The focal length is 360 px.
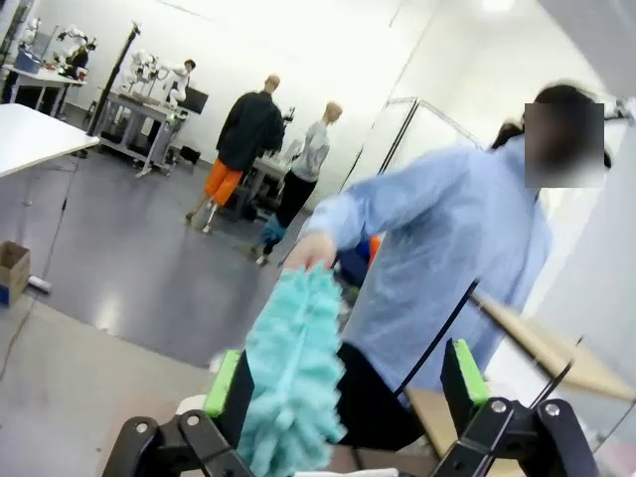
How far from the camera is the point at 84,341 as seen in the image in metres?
1.442

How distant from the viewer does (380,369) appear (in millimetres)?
764

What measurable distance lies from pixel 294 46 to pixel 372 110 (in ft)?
5.263

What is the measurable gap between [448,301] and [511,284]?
16.0 centimetres

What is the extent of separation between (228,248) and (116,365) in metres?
1.947

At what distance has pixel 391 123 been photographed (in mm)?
3761

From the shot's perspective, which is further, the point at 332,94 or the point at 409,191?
the point at 332,94

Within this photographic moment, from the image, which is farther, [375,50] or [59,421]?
[375,50]

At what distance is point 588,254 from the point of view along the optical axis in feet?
5.661

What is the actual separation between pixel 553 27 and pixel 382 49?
8.937 ft

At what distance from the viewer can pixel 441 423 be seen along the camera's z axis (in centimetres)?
46.5

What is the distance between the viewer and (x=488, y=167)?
2.253 feet

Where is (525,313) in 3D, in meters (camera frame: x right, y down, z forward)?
(1.234, 0.414, 1.879)

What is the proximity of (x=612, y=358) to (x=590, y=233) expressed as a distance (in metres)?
1.477

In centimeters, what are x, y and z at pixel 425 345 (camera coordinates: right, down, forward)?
(22.9, 21.6, 72.4)

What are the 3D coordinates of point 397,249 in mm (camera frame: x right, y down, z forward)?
(171, 13, 763)

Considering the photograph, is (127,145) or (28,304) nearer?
(28,304)

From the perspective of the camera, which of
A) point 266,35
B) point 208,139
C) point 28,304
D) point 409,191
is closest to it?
point 409,191

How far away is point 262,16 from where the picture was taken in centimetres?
468.1

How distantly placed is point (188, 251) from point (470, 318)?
2589 millimetres

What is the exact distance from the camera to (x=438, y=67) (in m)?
5.255

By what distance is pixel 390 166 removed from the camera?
11.522 ft

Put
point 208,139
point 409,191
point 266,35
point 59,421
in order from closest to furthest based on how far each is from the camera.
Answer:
1. point 409,191
2. point 59,421
3. point 266,35
4. point 208,139
